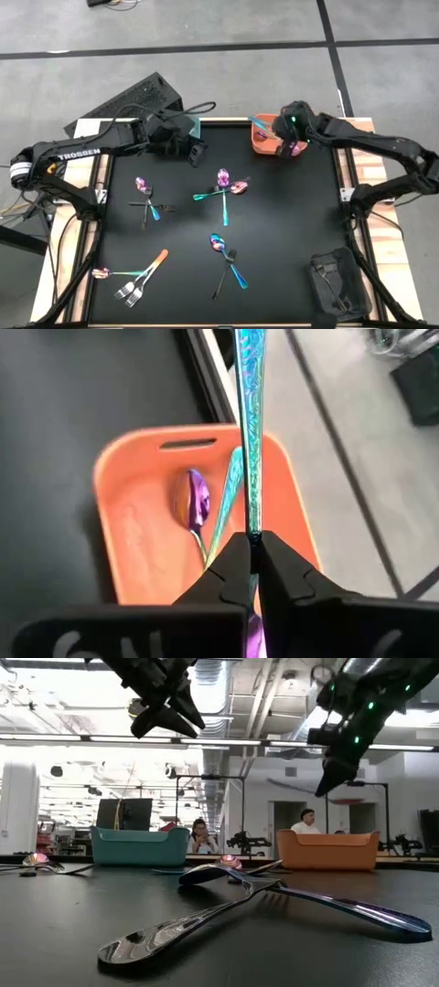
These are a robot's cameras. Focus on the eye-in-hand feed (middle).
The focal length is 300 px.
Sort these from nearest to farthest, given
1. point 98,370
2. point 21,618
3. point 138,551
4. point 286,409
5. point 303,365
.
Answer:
point 21,618, point 138,551, point 98,370, point 286,409, point 303,365

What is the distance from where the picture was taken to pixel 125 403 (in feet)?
0.890

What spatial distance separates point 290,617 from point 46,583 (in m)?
0.203

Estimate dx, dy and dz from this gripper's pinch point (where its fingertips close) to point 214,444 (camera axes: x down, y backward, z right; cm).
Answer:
(-5.8, -12.2, -1.4)

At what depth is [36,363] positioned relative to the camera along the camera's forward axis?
24.2 cm

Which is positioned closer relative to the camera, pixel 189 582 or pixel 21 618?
pixel 21 618

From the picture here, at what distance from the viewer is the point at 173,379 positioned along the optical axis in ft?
0.994

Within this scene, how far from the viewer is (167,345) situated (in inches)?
12.21

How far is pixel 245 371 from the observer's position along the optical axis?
0.090 meters

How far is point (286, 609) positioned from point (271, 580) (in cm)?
1.2

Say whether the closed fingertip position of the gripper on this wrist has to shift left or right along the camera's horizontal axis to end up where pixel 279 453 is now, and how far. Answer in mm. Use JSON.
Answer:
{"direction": "right", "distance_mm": 37}

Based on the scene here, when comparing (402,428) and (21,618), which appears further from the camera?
(402,428)

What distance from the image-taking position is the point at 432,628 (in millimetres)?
35

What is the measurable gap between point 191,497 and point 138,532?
0.052 metres

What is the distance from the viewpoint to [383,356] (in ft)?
7.348

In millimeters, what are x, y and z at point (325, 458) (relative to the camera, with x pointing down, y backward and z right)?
(-193, -1630, 579)

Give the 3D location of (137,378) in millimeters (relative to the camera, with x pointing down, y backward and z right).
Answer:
(-110, -284, -78)

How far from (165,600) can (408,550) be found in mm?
1959

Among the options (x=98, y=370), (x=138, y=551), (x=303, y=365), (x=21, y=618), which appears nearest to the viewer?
(x=21, y=618)

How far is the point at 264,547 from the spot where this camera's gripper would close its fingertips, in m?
0.020

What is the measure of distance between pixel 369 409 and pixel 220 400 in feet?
6.515

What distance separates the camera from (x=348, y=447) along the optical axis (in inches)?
68.92

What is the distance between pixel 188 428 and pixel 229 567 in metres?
0.144

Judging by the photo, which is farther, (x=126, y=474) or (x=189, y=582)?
(x=189, y=582)

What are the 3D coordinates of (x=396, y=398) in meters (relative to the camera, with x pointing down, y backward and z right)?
(-0.701, -2.172, 1.298)

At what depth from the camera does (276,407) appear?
61.02 inches

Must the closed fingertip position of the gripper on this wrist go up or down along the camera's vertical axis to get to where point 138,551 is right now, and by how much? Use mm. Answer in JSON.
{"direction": "down", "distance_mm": 28}
